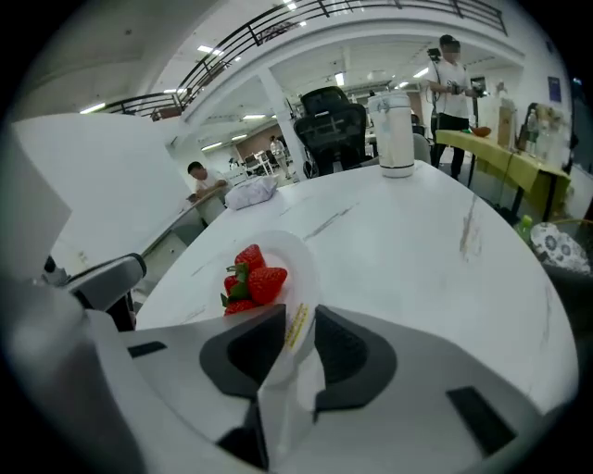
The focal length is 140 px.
the point at [183, 301] z distance from camera: 19 centimetres
the point at [403, 297] to the point at [370, 284] dist: 3 centimetres
the point at [329, 130] z-depth: 82 centimetres
Euclidean the point at [385, 226]–the point at [404, 178]: 19 centimetres
the point at [296, 217] or the point at [403, 297] in front: the point at [403, 297]
straight-line distance the point at [329, 130] to the point at [296, 217]: 91 centimetres
